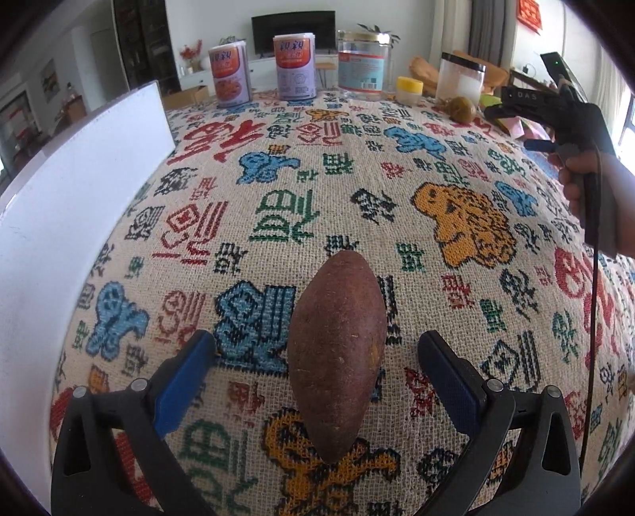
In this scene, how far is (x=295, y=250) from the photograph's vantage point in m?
0.147

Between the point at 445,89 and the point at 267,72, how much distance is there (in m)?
2.502

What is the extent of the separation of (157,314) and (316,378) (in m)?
0.106

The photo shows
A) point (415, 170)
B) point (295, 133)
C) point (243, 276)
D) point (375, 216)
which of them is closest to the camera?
point (243, 276)

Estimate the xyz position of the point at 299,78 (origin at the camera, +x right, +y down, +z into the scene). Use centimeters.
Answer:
(-2.2, -28.6, 30.1)

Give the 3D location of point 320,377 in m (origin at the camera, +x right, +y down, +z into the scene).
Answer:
(0.002, 0.038, 0.075)

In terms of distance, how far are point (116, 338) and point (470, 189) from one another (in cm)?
30.0

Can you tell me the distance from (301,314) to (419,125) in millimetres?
313

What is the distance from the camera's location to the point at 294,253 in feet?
0.479

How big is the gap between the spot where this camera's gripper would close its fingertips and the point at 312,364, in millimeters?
53

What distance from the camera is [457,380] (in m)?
0.068

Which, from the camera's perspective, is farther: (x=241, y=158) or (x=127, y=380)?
(x=241, y=158)

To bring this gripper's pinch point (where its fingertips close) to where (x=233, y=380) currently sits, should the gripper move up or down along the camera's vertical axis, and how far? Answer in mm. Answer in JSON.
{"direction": "down", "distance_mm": 21}

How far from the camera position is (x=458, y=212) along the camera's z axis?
16.6cm

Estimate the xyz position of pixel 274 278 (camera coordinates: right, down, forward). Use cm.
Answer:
(-2.3, 0.9, 13.6)

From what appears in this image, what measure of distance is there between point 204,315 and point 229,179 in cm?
13.0

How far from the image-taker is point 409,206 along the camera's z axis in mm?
171

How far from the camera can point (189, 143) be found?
0.856ft

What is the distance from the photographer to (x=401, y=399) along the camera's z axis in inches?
3.66

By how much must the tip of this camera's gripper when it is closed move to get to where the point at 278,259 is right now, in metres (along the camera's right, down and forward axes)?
(-0.021, -0.036, 0.013)

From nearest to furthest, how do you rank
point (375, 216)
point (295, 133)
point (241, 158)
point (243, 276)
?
point (243, 276) → point (375, 216) → point (241, 158) → point (295, 133)

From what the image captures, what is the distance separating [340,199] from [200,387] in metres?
0.151

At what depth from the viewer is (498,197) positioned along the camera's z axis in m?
0.181

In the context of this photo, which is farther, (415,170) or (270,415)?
(415,170)

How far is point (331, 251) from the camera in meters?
0.146

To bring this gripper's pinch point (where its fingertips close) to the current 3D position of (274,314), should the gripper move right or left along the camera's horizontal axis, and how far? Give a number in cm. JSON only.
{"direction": "left", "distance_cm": 2.0}

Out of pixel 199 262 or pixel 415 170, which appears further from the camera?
pixel 415 170
